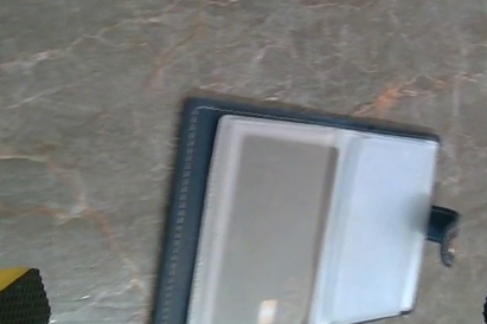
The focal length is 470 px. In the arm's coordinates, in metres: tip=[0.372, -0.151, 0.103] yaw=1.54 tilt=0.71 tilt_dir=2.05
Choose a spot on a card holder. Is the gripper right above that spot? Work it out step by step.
Card holder: at (303, 218)
Spot straight below the gripper: (115, 193)
Offset right in the picture ≈ 0.079 m
Offset up in the picture ≈ -0.023 m
Picture right, in the arm's axes = (cos(yaw), sin(yaw)) = (cos(1.54), sin(1.54)) = (0.031, 1.000)
Picture up, in the arm's axes = (-sin(yaw), cos(yaw)) = (-1.000, 0.031)
Move = offset right × picture right + offset up × picture up = 0.079 × (0.031, 1.000) + (-0.023) × (-1.000, 0.031) = (0.025, 0.078) m
Target = tip + move = (0.372, -0.151) + (0.025, 0.078) = (0.397, -0.073) m
Distance to move = √(0.025² + 0.078²) = 0.082 m
Lined up (within 0.02 m)? 0.082 ≥ 0.02, so no
